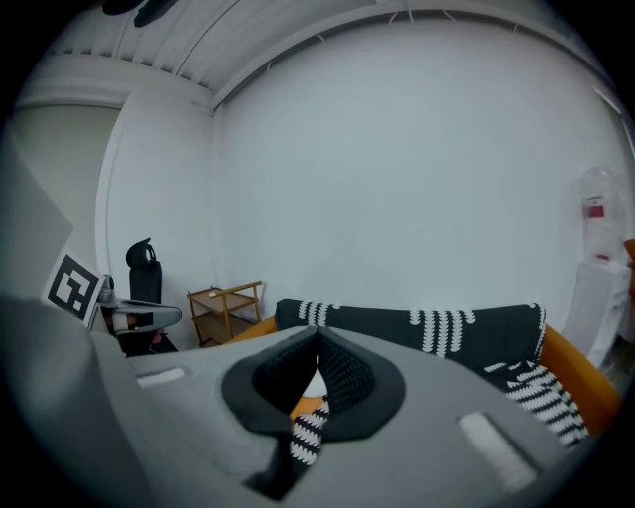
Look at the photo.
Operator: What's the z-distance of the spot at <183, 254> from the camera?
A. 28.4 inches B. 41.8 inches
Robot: B. 41.8 inches
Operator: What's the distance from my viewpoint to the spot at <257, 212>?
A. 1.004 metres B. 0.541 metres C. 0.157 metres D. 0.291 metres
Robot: A. 1.004 metres
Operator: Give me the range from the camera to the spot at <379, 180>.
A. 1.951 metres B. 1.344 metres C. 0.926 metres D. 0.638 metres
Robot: D. 0.638 metres
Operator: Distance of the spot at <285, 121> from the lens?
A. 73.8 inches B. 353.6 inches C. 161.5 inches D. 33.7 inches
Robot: D. 33.7 inches
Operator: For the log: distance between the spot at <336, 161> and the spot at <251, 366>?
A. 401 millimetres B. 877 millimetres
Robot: B. 877 millimetres
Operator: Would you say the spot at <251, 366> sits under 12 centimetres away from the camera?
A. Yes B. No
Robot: A. Yes
